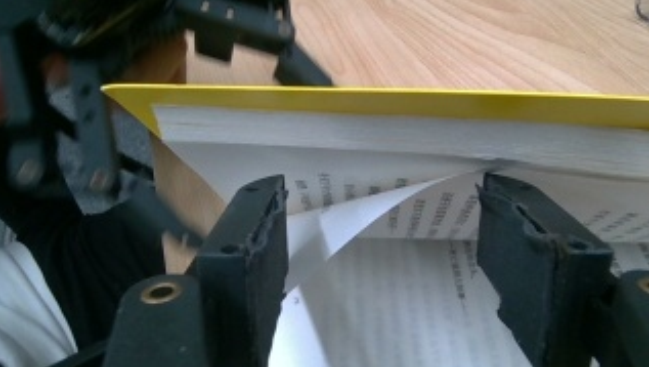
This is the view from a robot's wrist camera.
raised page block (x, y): <486, 140>
